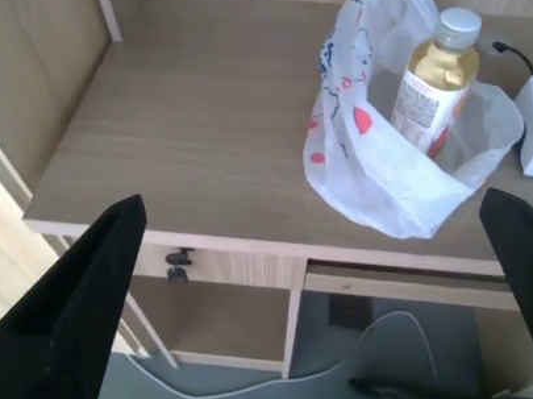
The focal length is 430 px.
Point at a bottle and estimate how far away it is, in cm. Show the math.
Position in the image: (438, 77)
Opposite edges: (407, 65), (468, 91)
Span in pixels = √((468 − 407)² + (91 − 65)²) = 66 px
True span ≈ 6.2 cm
Distance from the camera = focal length × true span / span in pixels = 430 × 6.2 / 66 = 40.4 cm
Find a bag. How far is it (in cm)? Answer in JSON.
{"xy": [398, 191], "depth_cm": 41.0}
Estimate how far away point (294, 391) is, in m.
1.008
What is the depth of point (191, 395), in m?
1.003
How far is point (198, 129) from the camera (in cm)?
52.9
